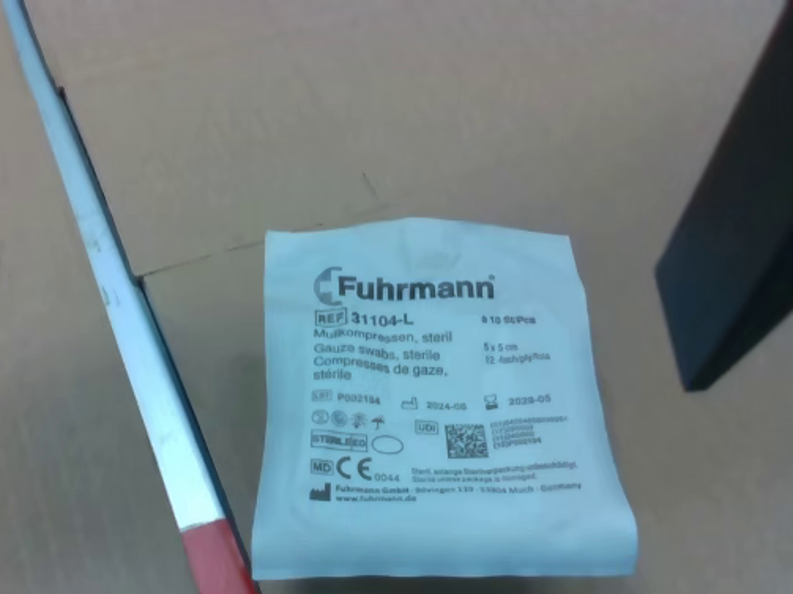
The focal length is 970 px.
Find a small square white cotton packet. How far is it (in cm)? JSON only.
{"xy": [437, 445], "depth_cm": 19.8}
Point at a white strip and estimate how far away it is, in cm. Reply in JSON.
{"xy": [188, 484], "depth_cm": 23.0}
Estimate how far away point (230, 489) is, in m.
0.229
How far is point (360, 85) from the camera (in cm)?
30.4
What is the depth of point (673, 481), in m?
0.229
